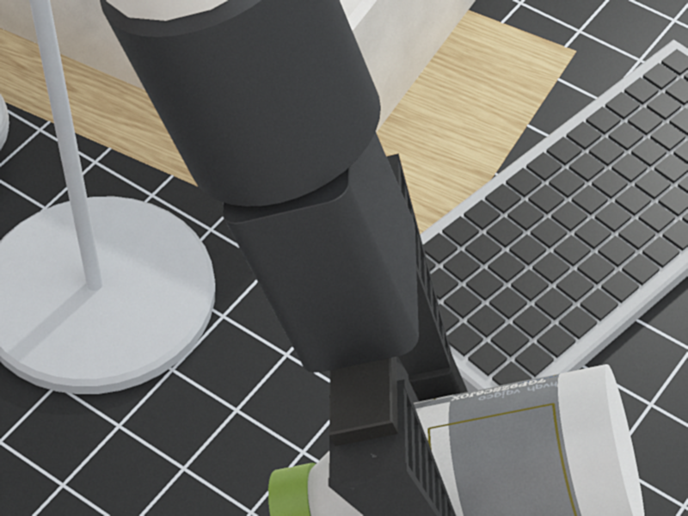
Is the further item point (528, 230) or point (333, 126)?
point (528, 230)

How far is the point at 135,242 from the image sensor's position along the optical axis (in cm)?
101.4

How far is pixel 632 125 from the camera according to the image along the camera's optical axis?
3.521ft

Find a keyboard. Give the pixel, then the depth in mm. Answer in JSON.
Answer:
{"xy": [570, 235], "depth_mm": 1014}

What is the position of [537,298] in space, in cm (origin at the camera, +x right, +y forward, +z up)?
(11.5, 98.8, -2.4)

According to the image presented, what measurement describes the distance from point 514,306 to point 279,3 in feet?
2.039

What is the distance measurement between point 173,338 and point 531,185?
9.64 inches

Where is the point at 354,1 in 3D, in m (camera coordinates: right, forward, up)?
(0.007, 1.160, 0.179)

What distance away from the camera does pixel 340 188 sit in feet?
1.352

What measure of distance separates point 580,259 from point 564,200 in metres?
0.048

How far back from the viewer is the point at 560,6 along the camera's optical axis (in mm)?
1162

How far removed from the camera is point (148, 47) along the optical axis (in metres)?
0.381

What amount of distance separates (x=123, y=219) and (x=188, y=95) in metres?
0.645

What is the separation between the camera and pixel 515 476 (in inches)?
19.92

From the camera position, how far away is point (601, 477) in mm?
500

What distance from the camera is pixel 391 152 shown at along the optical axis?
1078mm

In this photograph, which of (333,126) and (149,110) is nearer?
(333,126)

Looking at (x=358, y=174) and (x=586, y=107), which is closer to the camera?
(x=358, y=174)
